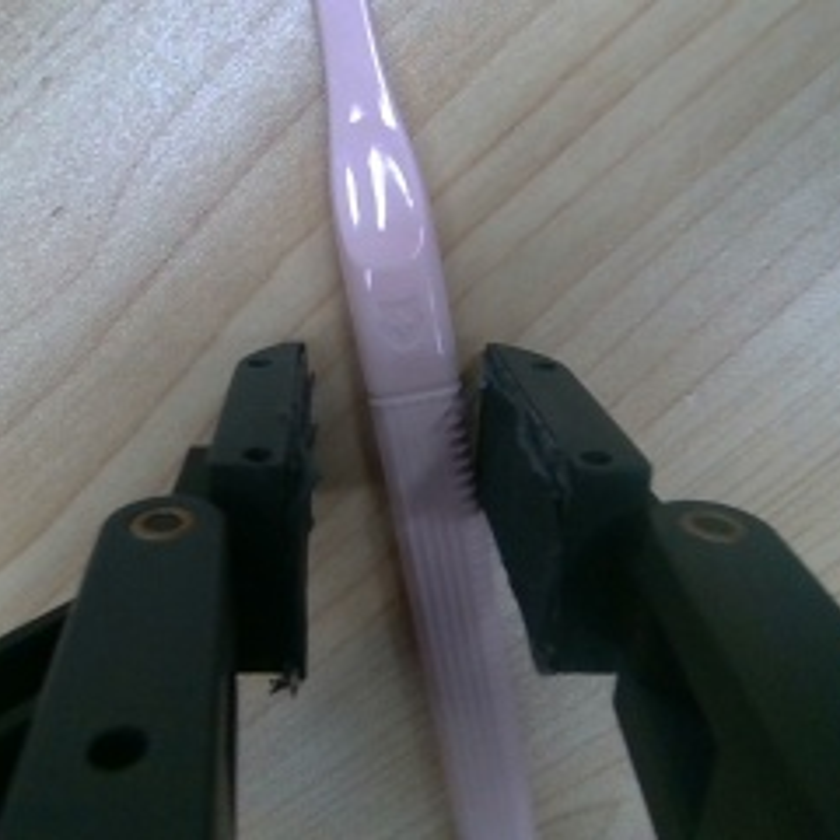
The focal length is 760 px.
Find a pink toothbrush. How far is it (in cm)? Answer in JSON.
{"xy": [400, 316], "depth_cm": 9.2}
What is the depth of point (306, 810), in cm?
12.9
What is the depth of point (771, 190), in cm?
10.4
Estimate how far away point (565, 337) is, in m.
0.109
